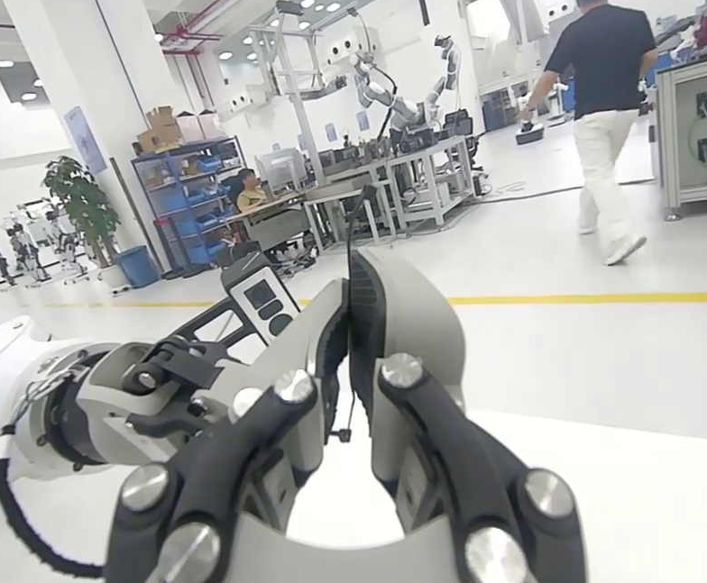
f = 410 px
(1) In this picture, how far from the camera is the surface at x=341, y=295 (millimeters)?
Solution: 126
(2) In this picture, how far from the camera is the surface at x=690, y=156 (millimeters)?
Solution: 2527
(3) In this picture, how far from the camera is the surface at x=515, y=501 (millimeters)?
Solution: 70
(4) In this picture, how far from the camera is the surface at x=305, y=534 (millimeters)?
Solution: 451
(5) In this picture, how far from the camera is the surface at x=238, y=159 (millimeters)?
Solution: 5223
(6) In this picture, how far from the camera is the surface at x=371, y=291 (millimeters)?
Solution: 117
